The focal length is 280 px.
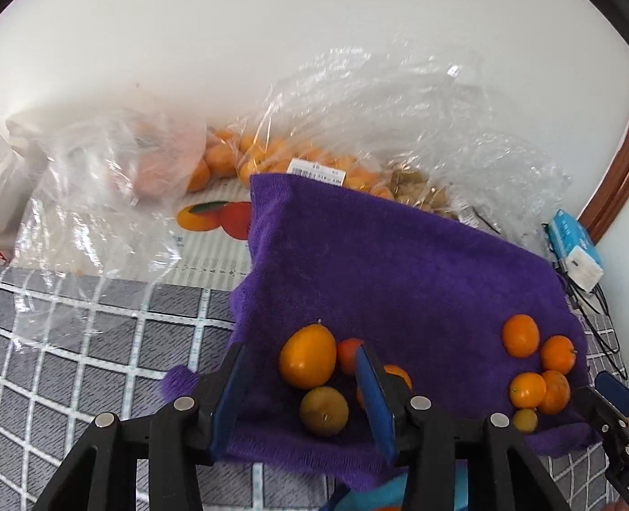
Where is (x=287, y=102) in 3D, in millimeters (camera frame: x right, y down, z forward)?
(-27, -163, 262)

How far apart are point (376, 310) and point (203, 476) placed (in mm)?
164

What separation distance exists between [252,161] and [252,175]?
0.135ft

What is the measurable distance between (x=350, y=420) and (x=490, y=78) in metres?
0.425

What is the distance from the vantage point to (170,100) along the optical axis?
28.6cm

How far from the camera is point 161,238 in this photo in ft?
0.527

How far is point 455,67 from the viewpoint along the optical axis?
0.176 meters

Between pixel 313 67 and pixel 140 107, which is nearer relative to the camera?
pixel 313 67

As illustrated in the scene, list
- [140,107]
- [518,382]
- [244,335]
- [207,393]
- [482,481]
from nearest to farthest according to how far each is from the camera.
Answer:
1. [482,481]
2. [207,393]
3. [244,335]
4. [518,382]
5. [140,107]

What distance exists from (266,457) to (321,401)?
4.1 centimetres

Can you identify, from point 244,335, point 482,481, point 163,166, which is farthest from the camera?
point 163,166

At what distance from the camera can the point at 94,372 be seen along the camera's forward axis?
12.6 centimetres

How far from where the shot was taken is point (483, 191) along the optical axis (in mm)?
291

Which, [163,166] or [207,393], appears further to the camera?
[163,166]

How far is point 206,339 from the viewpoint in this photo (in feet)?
0.527

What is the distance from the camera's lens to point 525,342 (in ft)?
0.588

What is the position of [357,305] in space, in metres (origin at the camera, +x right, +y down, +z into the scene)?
(0.032, 0.037, 0.201)

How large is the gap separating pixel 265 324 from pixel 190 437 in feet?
0.315

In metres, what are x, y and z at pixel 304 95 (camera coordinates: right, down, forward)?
(-0.008, -0.172, 0.260)

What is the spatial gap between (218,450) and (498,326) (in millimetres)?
253

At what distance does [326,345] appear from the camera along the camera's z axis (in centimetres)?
14.9

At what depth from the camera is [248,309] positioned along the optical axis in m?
0.148
